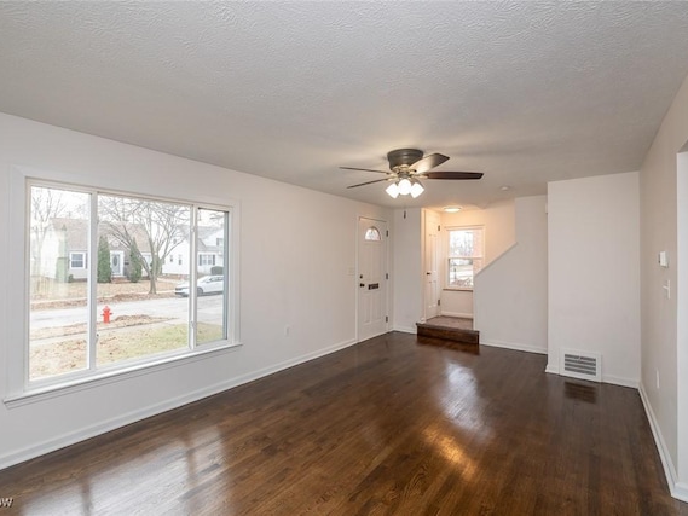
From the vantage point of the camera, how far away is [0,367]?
230cm

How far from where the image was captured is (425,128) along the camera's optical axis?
2609 millimetres

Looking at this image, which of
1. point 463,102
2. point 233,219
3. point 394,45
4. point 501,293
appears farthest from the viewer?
point 501,293

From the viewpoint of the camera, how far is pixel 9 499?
197cm

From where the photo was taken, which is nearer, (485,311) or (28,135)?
(28,135)

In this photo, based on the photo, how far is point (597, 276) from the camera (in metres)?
4.22

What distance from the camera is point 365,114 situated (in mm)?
2364

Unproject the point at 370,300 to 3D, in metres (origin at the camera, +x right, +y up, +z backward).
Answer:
(0.48, -0.78, -6.25)

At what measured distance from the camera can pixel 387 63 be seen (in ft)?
5.76

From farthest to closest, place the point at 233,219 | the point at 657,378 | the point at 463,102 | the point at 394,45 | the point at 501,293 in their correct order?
the point at 501,293 > the point at 233,219 > the point at 657,378 > the point at 463,102 > the point at 394,45

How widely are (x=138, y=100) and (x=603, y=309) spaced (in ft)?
17.0

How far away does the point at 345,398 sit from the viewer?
3569mm

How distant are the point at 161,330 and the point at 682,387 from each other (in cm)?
410

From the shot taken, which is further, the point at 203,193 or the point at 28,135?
the point at 203,193

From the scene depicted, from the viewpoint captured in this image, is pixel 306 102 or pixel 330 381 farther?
pixel 330 381

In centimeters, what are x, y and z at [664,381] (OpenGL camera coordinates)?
(240, -92, -262)

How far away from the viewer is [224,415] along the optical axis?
10.3ft

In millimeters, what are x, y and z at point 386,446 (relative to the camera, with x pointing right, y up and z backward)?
(326, -1475, -2662)

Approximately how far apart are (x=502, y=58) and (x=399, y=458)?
2618mm

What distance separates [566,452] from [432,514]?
1.35m

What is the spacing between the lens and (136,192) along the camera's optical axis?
3.04 m

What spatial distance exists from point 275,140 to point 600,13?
7.23 ft

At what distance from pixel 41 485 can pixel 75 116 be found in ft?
8.21
